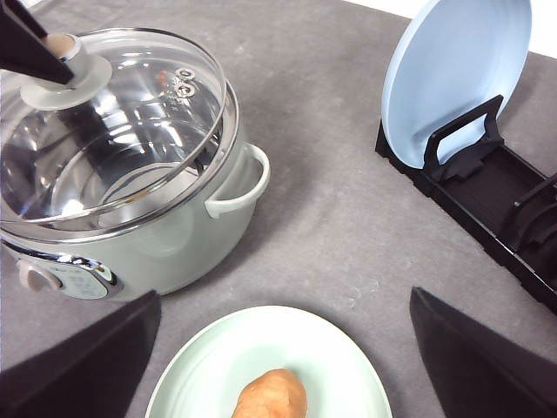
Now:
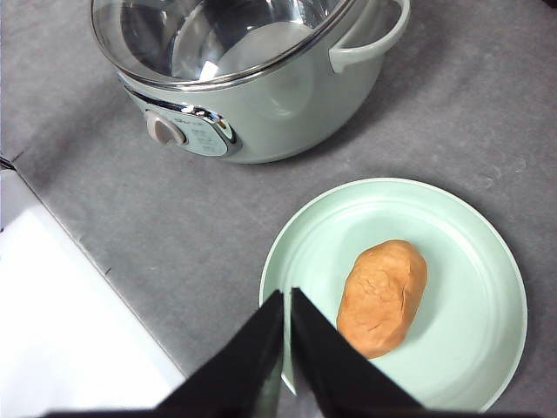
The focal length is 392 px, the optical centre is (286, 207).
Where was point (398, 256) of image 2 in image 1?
[277, 388]
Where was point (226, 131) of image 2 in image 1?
[105, 275]
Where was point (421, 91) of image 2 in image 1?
[291, 224]
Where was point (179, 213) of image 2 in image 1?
hidden
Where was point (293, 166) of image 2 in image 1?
[178, 298]
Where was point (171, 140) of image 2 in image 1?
[46, 286]
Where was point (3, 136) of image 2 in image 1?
out of view
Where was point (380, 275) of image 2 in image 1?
[262, 411]
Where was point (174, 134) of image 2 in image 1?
[49, 281]
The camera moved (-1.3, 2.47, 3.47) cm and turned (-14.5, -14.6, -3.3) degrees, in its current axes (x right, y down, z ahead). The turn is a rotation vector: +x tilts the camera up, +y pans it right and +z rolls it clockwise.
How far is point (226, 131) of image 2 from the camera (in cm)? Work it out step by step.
Same point in image 1: (105, 275)
Lens distortion: small
Without the rotation = (105, 275) rotated by (14.5, 14.6, 3.3) degrees = (216, 166)
Parallax in y = 166 − 131 = 35 px
Pixels from centre = 166 − 207 = -41 px
Depth = (focal length × move down − pixels from centre × move ahead) / parallax = (392 × 2.47 − (-41) × 3.47) / 35 = (968.24 − (-142.27)) / 35 = 1110.51 / 35 = 31.7 cm
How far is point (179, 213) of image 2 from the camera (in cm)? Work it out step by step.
Same point in image 1: hidden, so can't triangulate
Estimated depth ≈ 40.7 cm
